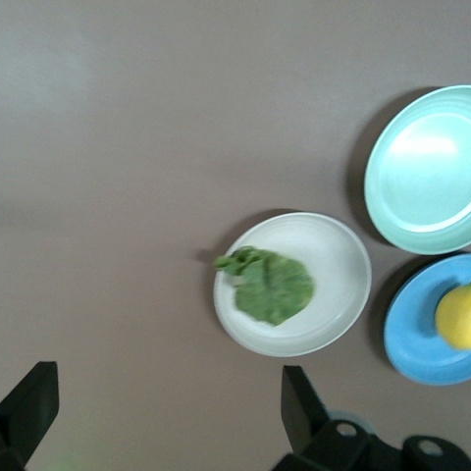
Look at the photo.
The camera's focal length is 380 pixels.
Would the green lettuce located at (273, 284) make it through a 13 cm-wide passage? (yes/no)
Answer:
yes
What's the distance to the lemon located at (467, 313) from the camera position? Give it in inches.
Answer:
19 in
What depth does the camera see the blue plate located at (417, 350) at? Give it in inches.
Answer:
21 in
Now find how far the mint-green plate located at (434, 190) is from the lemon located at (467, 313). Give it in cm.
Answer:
16 cm
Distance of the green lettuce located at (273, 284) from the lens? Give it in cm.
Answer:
49 cm
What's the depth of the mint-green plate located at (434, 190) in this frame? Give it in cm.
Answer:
47 cm
